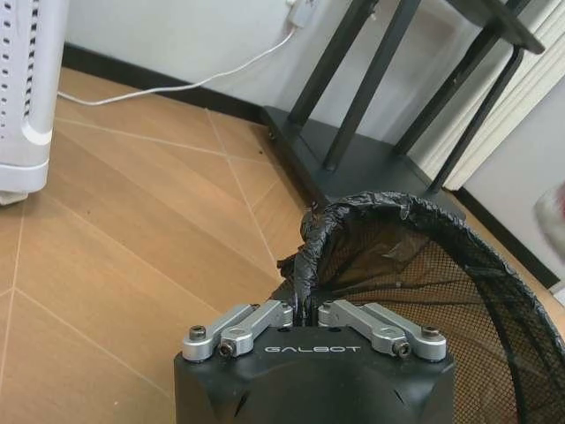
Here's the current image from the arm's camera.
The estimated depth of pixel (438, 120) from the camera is 1313 mm.
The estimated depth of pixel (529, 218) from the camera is 1389 mm.
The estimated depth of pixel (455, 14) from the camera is 1111 mm.
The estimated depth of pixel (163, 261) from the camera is 548 mm.
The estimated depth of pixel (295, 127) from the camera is 1010 mm.
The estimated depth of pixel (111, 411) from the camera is 368 mm.
